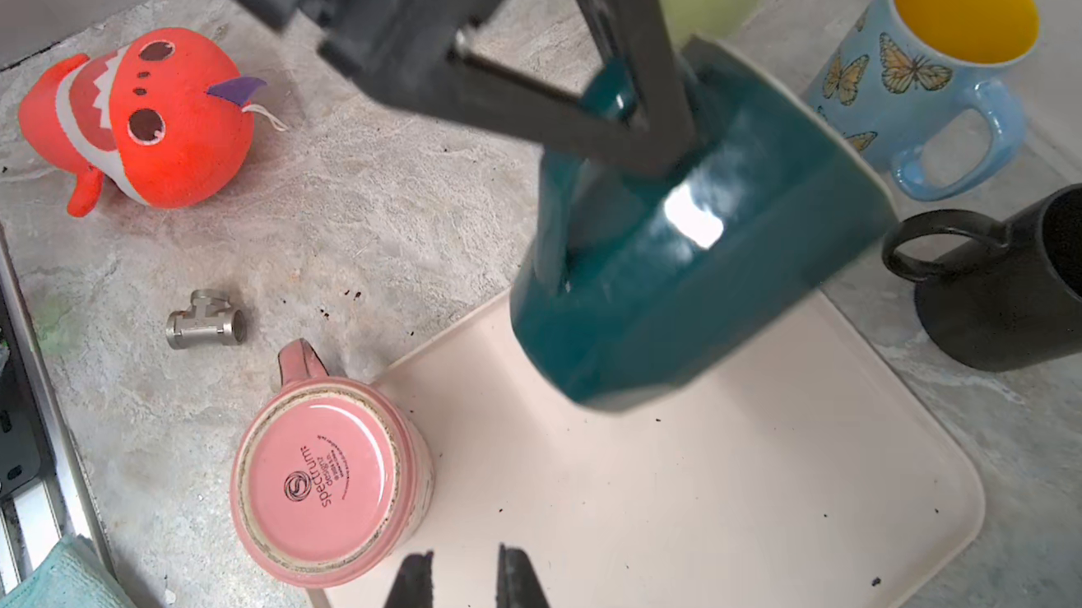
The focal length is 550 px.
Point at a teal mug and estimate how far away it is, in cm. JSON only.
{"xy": [685, 285], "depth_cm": 16.2}
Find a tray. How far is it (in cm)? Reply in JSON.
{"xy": [726, 549], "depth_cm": 33.7}
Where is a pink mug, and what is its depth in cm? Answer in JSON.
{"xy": [325, 488], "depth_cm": 25.3}
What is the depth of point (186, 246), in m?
0.429
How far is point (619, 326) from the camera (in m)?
0.174
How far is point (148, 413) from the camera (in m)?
0.386
